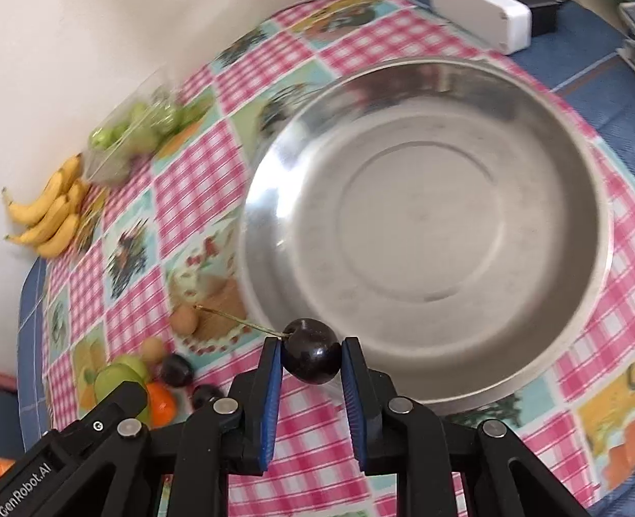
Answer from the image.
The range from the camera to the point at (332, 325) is 8 inches.
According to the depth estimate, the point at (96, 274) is 14 inches from the camera.
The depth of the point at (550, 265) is 6 inches.
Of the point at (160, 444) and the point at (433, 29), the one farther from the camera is the point at (433, 29).
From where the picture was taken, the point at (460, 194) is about 7 inches away.
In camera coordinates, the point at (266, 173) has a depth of 9 inches.
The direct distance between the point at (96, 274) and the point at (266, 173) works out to 12 inches.
